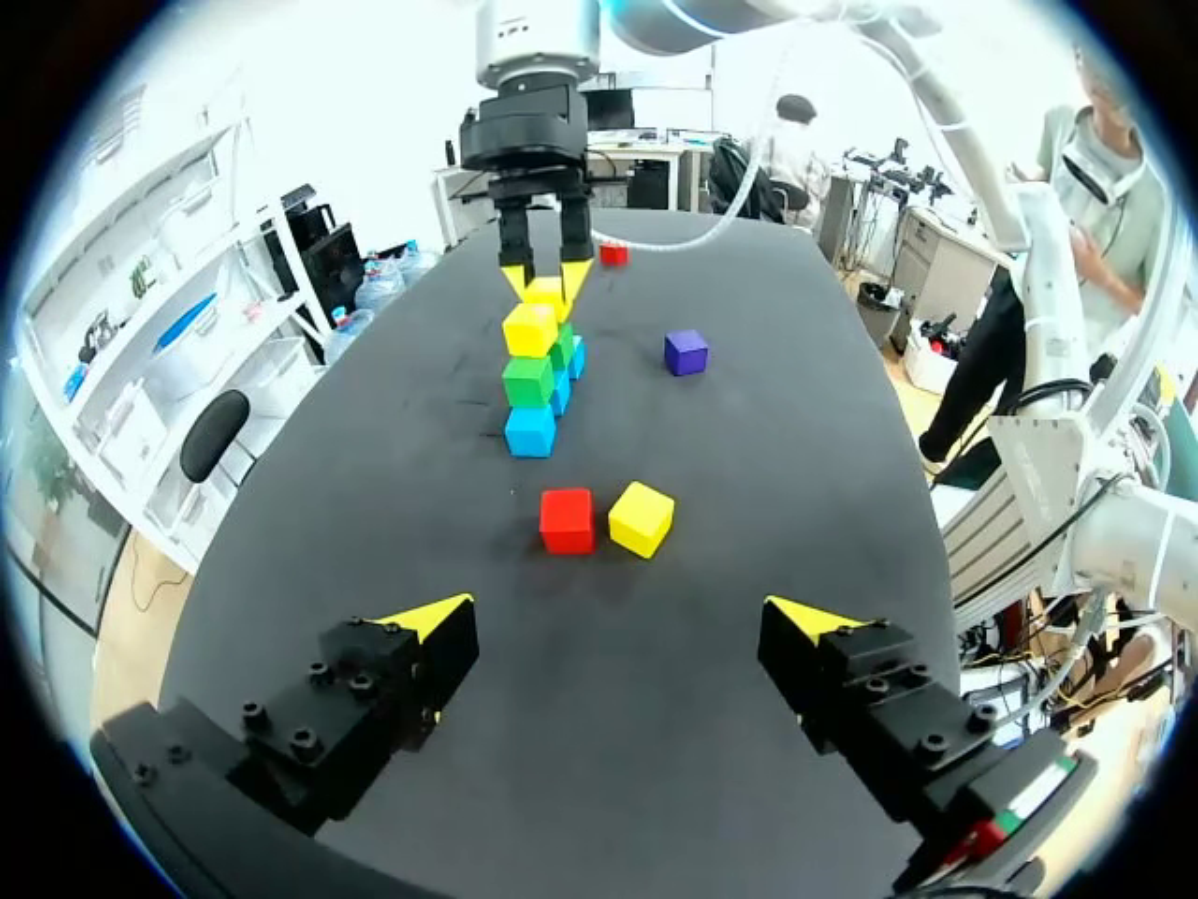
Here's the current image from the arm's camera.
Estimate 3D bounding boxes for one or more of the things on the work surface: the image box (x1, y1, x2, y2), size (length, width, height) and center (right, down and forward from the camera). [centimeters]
red cube: [539, 489, 595, 554]; [3.4, 3.2, 2.8]; [-1.9, 4.8, 25.2] cm
blue cube: [505, 405, 556, 459]; [3.4, 2.3, 3.2]; [-5.1, -1.0, 30.2] cm

